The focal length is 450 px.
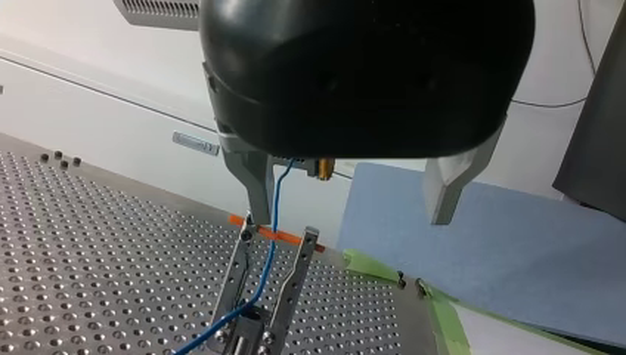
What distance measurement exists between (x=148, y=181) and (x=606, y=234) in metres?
1.074

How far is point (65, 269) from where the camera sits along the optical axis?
0.401 m

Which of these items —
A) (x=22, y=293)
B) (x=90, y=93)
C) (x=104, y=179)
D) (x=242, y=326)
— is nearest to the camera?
(x=242, y=326)

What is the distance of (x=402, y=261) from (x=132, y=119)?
2.545ft

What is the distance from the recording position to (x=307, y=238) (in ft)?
0.578

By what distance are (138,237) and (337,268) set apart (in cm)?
25.5

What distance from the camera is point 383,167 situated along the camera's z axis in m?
1.060

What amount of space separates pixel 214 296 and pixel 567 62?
1.172m

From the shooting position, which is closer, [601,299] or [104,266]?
[104,266]

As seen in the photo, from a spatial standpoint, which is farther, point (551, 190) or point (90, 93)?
point (551, 190)

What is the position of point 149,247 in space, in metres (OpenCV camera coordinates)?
(-0.182, 0.061, 0.487)

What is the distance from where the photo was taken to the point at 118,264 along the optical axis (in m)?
0.433

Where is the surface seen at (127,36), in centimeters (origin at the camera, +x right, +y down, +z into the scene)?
(-49.1, -40.0, 116.1)

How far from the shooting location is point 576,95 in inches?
48.02

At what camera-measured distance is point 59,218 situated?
1.578 feet

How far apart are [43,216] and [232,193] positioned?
0.675m

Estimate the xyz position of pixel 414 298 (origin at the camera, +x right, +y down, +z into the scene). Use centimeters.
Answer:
(12.7, 14.1, 59.4)

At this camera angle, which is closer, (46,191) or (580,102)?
(46,191)

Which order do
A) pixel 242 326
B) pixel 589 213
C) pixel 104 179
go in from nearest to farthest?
pixel 242 326
pixel 104 179
pixel 589 213

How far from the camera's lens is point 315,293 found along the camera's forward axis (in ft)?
1.667

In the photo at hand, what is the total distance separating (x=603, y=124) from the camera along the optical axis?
3.773ft

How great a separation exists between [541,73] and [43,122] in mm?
1307

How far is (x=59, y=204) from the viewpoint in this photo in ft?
1.680
